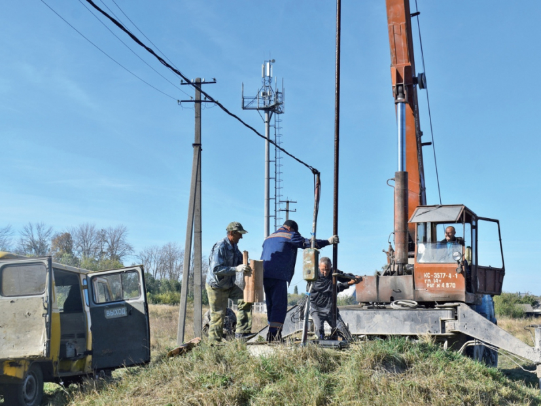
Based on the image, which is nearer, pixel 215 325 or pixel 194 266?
pixel 215 325

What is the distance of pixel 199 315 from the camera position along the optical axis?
55.7ft

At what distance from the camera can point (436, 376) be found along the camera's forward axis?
6760mm

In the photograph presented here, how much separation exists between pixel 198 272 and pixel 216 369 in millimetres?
10804

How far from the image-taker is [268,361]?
23.0ft

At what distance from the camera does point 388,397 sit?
6.29 m

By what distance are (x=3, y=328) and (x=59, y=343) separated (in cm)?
106

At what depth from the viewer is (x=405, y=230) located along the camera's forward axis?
40.2 feet

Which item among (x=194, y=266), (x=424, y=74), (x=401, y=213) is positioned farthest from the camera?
(x=194, y=266)

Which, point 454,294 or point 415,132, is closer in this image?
point 454,294

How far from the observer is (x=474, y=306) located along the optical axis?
37.0 feet

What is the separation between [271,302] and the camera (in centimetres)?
833

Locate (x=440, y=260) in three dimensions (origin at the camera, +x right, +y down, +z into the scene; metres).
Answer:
(3.18, 1.08, 10.84)

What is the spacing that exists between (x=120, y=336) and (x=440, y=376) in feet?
19.4

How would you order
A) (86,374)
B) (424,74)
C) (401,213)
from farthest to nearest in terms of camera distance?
1. (424,74)
2. (401,213)
3. (86,374)

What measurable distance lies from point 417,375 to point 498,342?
2.88m

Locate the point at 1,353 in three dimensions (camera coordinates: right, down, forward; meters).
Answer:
(-3.68, 2.07, 7.92)

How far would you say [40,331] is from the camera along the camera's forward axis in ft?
27.0

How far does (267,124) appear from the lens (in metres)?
43.5

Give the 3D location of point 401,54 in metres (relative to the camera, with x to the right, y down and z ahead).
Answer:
(3.30, -3.74, 14.63)

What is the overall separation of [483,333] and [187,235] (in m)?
10.0

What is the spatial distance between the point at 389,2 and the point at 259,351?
34.8 feet

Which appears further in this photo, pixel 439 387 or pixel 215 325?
pixel 215 325
